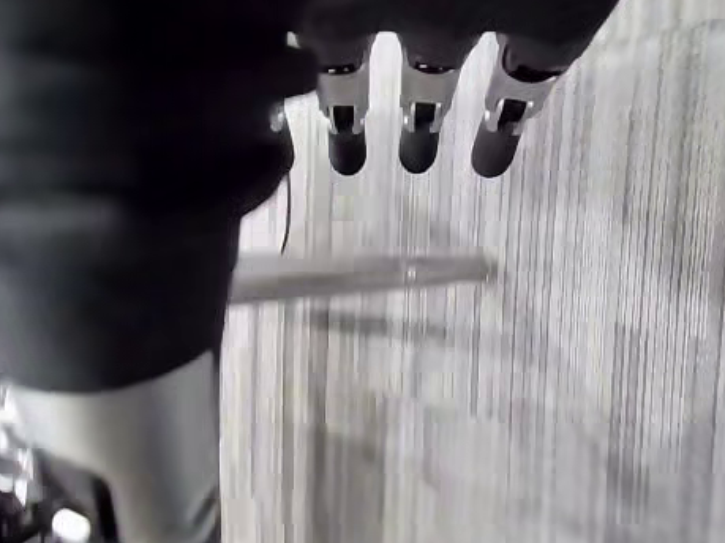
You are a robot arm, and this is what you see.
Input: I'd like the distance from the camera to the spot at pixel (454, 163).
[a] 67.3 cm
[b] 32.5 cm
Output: a
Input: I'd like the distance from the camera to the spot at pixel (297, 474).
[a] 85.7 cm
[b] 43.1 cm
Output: a
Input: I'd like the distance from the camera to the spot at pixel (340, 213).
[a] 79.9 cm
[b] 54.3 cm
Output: a
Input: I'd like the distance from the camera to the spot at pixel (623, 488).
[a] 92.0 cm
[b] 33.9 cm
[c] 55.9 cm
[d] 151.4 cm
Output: c
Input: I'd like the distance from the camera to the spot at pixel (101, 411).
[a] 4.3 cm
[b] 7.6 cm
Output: b
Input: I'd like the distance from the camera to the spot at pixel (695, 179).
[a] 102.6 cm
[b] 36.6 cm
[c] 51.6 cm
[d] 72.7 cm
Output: c
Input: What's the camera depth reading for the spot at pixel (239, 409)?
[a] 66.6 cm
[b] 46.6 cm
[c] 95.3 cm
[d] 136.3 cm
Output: c
